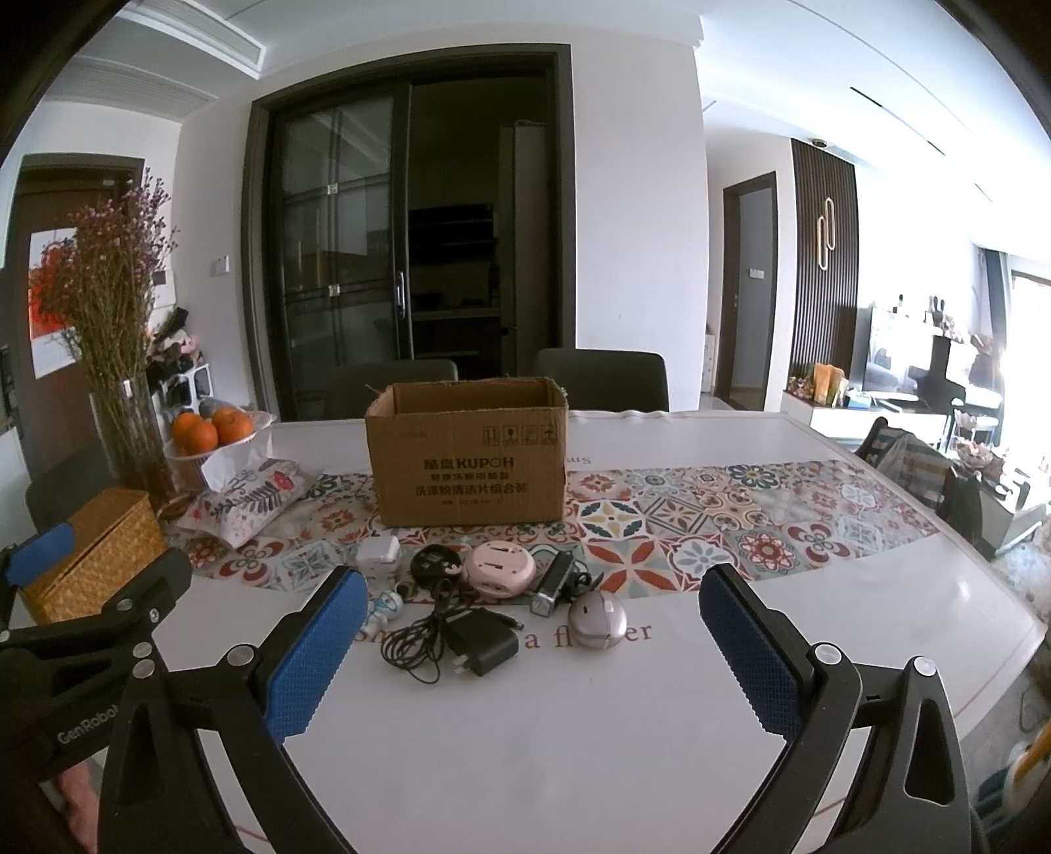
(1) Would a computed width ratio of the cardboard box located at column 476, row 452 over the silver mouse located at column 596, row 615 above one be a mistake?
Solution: no
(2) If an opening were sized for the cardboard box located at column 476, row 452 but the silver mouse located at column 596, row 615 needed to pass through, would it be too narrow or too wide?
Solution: too wide
